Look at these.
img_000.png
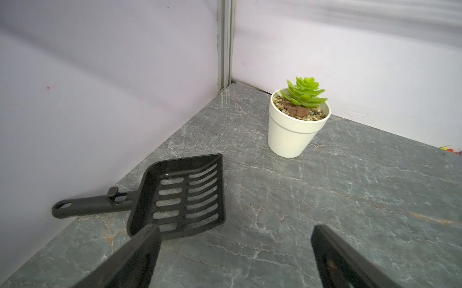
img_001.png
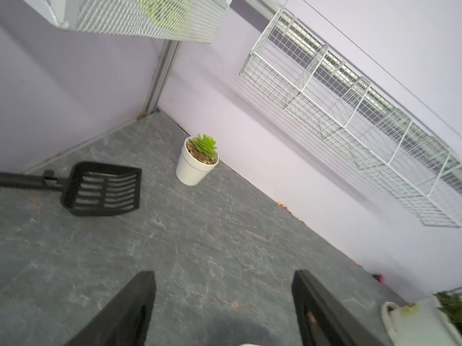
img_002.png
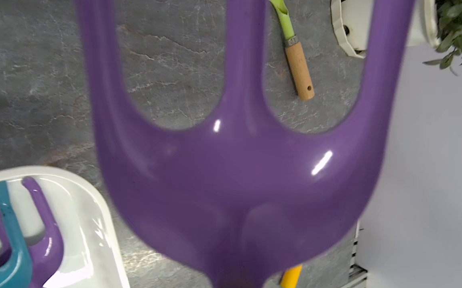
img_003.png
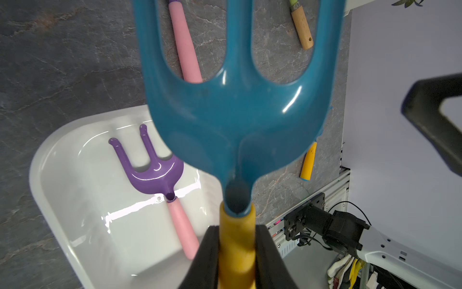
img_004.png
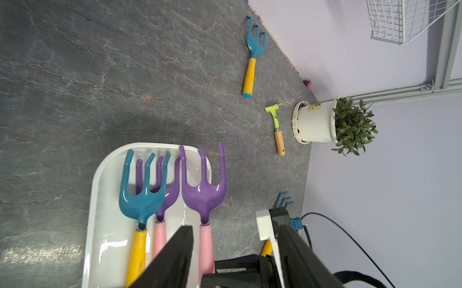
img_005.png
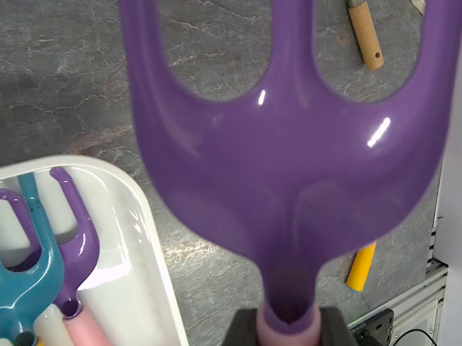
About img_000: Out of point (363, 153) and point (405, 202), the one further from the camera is point (363, 153).
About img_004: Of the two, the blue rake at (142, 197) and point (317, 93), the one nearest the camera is the blue rake at (142, 197).
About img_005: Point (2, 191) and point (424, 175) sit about 0.261 m from each other.
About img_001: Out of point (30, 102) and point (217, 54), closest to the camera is point (30, 102).
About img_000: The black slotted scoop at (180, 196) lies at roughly 0.233 m from the camera.
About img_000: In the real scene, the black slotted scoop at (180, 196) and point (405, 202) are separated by 0.342 m, point to point.
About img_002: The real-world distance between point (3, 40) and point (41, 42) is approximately 0.025 m.
